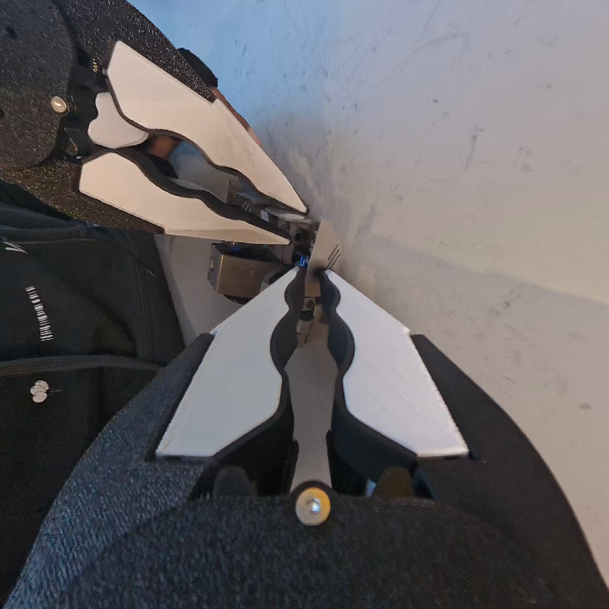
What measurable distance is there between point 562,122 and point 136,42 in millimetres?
165

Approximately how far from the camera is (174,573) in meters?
0.045

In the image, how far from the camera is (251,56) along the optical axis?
0.716 feet

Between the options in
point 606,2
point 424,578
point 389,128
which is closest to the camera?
point 424,578

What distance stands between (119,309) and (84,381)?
74mm

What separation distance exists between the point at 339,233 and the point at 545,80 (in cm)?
10.5

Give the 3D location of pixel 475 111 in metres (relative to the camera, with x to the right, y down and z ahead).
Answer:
(0.070, -0.078, 0.124)

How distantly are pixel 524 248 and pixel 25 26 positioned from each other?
0.208 meters

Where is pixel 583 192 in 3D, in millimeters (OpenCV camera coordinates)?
(96, -38, 104)

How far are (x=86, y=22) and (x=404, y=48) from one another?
0.133m

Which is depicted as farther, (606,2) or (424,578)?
(606,2)

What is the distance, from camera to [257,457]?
6.9cm

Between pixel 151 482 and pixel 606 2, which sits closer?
pixel 151 482

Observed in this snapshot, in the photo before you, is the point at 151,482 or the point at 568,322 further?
the point at 568,322

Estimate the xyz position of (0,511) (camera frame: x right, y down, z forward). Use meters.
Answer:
(-0.217, 0.148, 0.237)

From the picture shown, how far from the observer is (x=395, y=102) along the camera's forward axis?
148 millimetres

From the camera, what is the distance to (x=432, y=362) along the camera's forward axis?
0.274 feet

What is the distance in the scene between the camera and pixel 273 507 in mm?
52

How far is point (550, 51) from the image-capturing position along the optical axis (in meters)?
0.106

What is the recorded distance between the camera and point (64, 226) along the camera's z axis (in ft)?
1.076

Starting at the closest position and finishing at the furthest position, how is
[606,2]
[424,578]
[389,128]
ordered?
[424,578], [606,2], [389,128]

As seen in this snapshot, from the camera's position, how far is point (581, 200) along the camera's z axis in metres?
0.104

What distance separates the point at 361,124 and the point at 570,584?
0.588 feet
